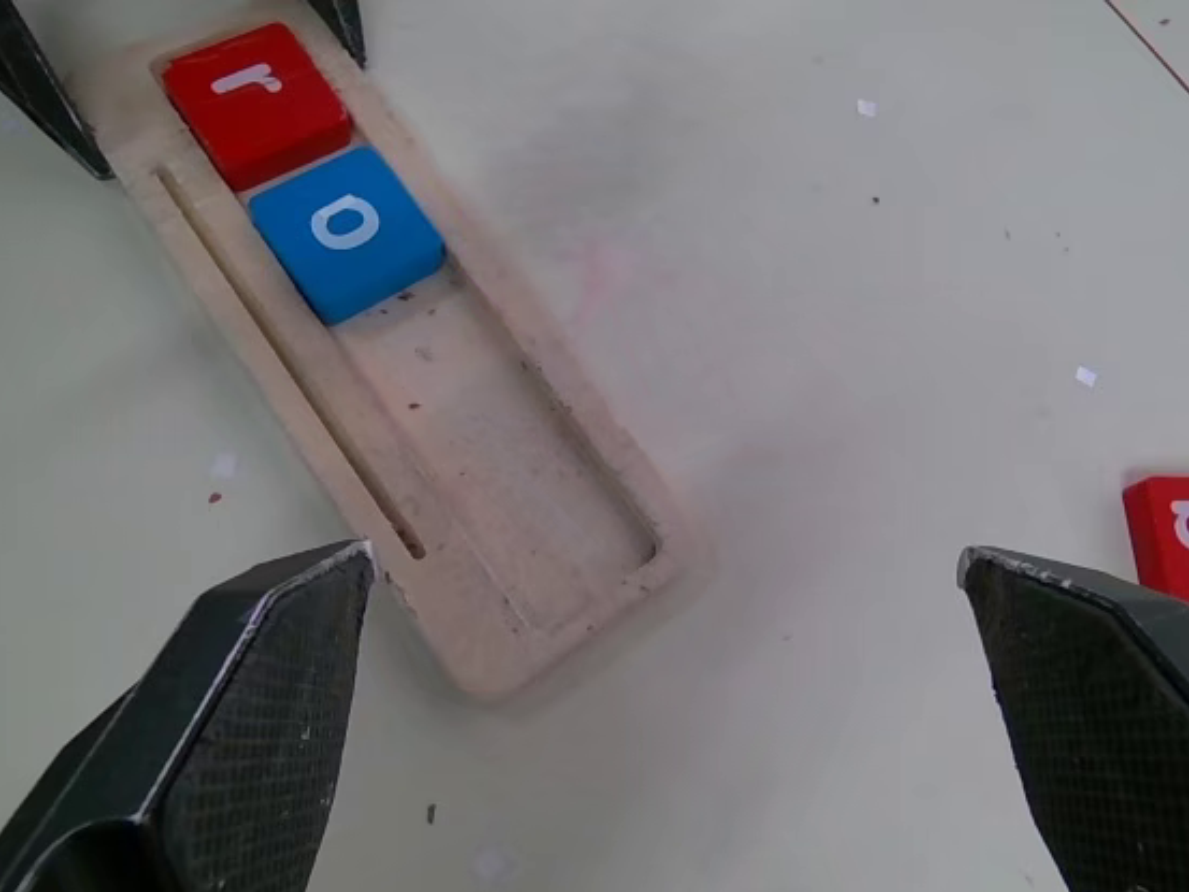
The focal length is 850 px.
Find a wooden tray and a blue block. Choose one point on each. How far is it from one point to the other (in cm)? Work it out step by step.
Wooden tray: pixel (459, 435), depth ~ 18.1 cm
Blue block: pixel (342, 226), depth ~ 18.5 cm
Offset in the image plane ~ 5.3 cm
Depth offset = 18.5 - 18.1 = 0.4 cm
Straight-line distance = sqrt(offset in the image plane**2 + depth offset**2) = sqrt(5.3**2 + 0.4**2) = 5.3 cm
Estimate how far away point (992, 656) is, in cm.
9.7
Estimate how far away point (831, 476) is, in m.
0.192
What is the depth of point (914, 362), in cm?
20.4
